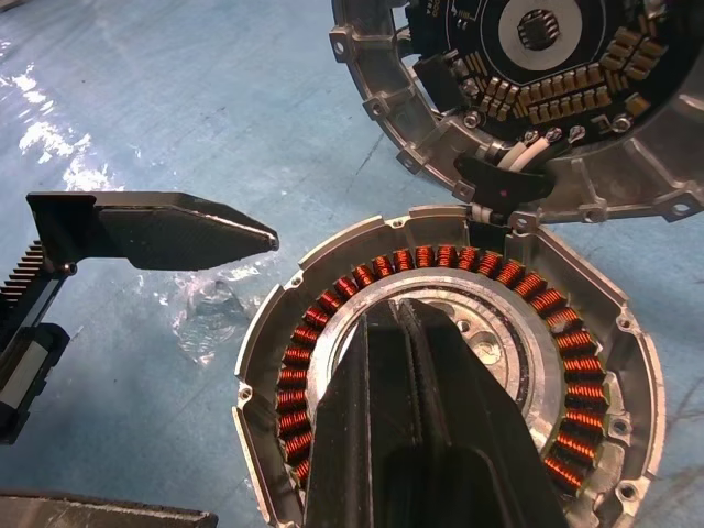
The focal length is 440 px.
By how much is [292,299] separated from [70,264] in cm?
7.6

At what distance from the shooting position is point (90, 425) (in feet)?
0.507

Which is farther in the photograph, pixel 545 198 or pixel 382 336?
pixel 545 198

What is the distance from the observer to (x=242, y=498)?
0.414ft

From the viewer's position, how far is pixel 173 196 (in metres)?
0.129

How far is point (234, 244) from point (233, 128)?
136 millimetres

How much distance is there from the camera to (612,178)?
0.094 metres

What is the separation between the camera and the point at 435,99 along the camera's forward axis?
0.108 metres

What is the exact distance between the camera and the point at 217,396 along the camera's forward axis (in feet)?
0.486

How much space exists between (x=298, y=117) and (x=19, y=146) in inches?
8.77

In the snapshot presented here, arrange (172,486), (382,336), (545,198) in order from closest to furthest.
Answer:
(382,336) < (545,198) < (172,486)

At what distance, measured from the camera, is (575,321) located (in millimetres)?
103

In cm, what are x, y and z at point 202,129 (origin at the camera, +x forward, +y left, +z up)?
(25.3, 8.3, 8.0)

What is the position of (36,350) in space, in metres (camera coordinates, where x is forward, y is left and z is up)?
(0.133, 0.095, -0.026)

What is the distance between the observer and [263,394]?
114 millimetres

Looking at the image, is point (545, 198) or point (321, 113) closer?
point (545, 198)

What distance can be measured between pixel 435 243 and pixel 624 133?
5.7 centimetres

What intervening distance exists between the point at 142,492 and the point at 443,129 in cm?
14.0

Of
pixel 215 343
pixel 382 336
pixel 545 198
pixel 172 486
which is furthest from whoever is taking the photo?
pixel 215 343

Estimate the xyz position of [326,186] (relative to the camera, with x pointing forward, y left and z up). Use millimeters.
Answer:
(195, 9, 35)

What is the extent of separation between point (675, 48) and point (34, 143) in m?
0.366

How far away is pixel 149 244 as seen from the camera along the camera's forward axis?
0.445 feet

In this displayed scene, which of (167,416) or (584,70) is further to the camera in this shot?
(167,416)
